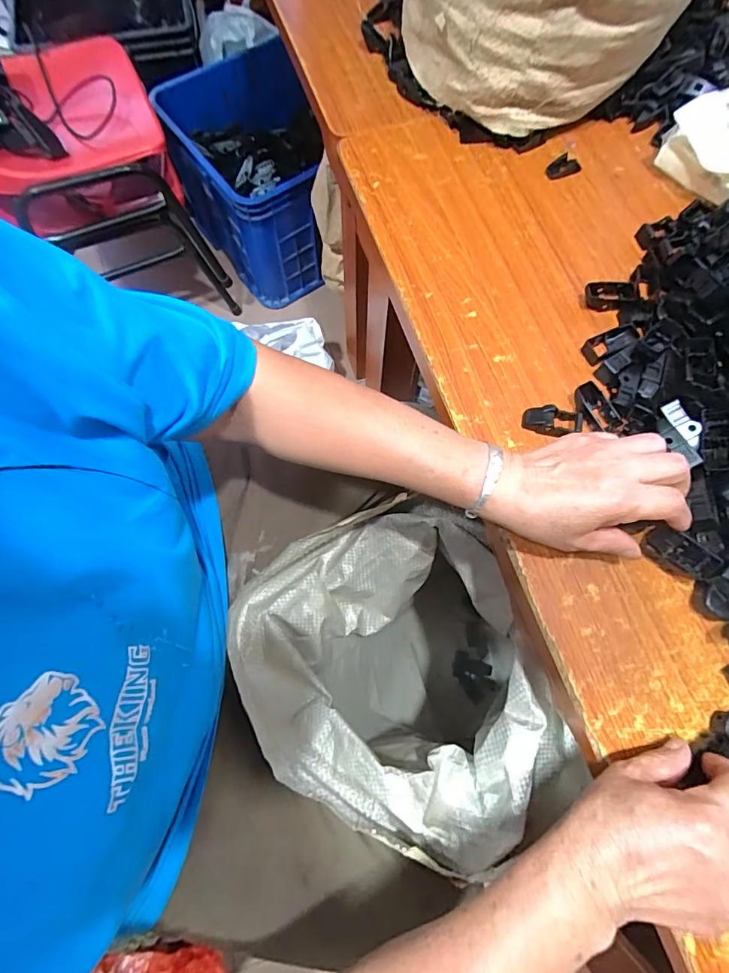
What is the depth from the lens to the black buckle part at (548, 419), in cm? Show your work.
Edge pixels: (522, 415), (582, 426)
Physical span across the view ~ 5.5 cm
Apparent span = sqrt((582 - 522)**2 + (426 - 415)**2) = 61 px
Focal length ~ 460 px
Distance from the camera = focal length * physical span / apparent span = 460 * 5.5 / 61 = 41.5 cm
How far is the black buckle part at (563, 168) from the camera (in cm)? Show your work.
Edge pixels: (546, 177), (577, 159)
Physical span across the view ~ 4.0 cm
Apparent span = sqrt((577 - 546)**2 + (177 - 159)**2) = 36 px
Distance from the camera = focal length * physical span / apparent span = 460 * 4.0 / 36 = 51.1 cm
